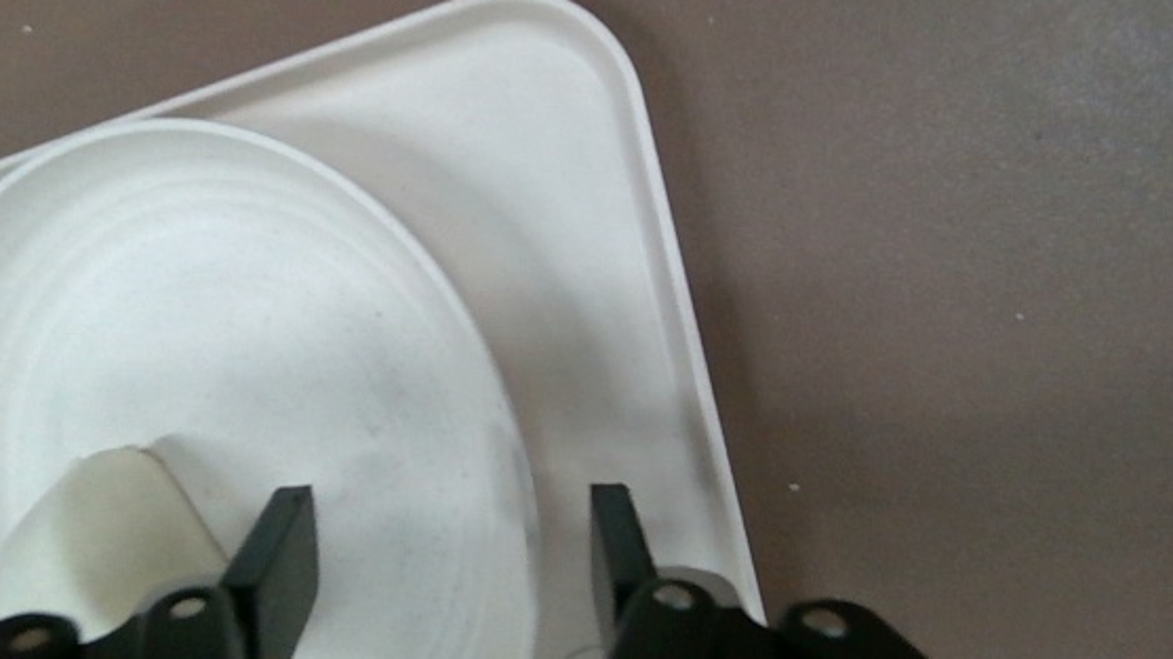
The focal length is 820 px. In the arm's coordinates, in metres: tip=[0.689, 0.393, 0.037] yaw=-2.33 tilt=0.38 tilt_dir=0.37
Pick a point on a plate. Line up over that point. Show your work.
Plate: at (177, 291)
Where the gripper would land: (508, 478)
Error right in the picture: about -0.098 m
Error up in the picture: about 0.045 m
Picture right, in the arm's axes = (cos(yaw), sin(yaw)) = (cos(-2.33), sin(-2.33)) = (-0.688, -0.725)
Picture up, in the arm's axes = (-sin(yaw), cos(yaw)) = (0.725, -0.688)
Move = error right * picture right + error up * picture up = -0.098 * (-0.688, -0.725) + 0.045 * (0.725, -0.688) = (0.100, 0.040) m
Target = tip + move = (0.689, 0.393) + (0.100, 0.040) = (0.789, 0.433) m
Distance to move = sqrt(0.100^2 + 0.040^2) = 0.108 m
Lined up before moving (within 0.02 m)? 0.108 >= 0.02, so no
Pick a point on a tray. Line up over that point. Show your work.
Tray: at (487, 112)
Where the gripper would land: (508, 478)
Error right in the picture: about -0.004 m
Error up in the picture: about 0.090 m
Picture right, in the arm's axes = (cos(yaw), sin(yaw)) = (cos(-2.33), sin(-2.33)) = (-0.688, -0.725)
Picture up, in the arm's axes = (-sin(yaw), cos(yaw)) = (0.725, -0.688)
Move = error right * picture right + error up * picture up = -0.004 * (-0.688, -0.725) + 0.090 * (0.725, -0.688) = (0.068, -0.059) m
Target = tip + move = (0.689, 0.393) + (0.068, -0.059) = (0.757, 0.334) m
Distance to move = sqrt(0.068^2 + (-0.059)^2) = 0.090 m
Lined up before moving (within 0.02 m)? 0.090 >= 0.02, so no
